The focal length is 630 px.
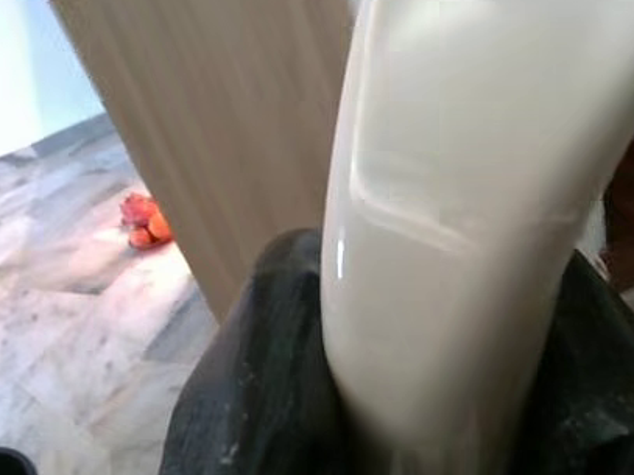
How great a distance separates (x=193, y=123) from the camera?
3.628ft

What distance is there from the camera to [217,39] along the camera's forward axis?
1.048m

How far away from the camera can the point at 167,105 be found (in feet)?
3.534

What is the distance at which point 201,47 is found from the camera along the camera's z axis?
104.7 centimetres

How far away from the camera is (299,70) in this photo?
111.1 cm

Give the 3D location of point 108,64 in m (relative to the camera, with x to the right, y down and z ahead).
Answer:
(-0.328, -0.271, 1.024)

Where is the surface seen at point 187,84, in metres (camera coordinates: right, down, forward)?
(-0.213, -0.252, 1.071)

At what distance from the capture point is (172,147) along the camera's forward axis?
1116 millimetres

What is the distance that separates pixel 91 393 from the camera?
136.9cm

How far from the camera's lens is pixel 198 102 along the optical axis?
42.92 inches

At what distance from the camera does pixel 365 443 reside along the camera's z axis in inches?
2.69

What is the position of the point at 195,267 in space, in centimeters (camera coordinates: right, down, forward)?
(-23.6, 5.9, 124.4)
